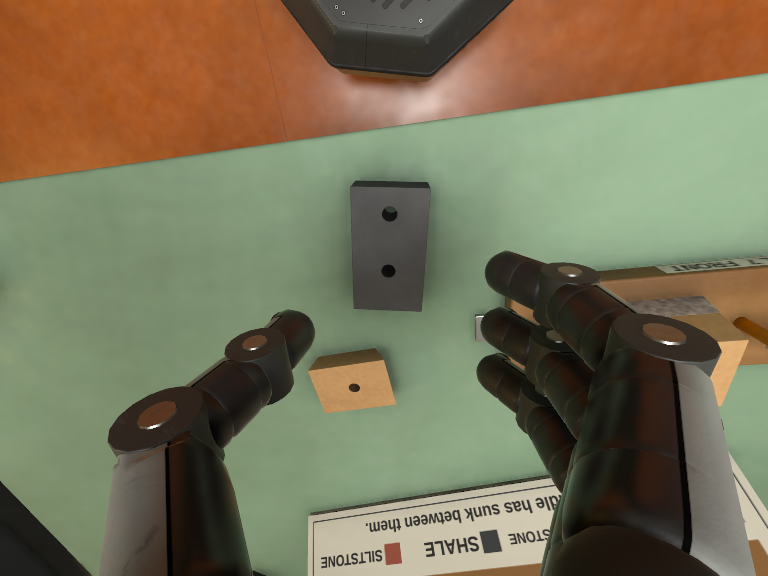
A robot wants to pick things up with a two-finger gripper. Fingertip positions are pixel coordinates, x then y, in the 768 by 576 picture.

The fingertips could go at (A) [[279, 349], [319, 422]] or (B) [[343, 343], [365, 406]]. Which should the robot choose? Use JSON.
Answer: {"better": "B", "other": "misses"}

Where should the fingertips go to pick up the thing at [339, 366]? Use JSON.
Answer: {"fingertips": [[310, 388], [402, 363]]}

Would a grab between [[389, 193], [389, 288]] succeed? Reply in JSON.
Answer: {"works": false, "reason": "too_narrow"}

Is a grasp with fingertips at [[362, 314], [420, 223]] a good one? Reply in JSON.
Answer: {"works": false, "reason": "finger_hits_object"}

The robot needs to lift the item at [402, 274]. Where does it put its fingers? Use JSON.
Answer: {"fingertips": [[340, 242], [439, 245]]}

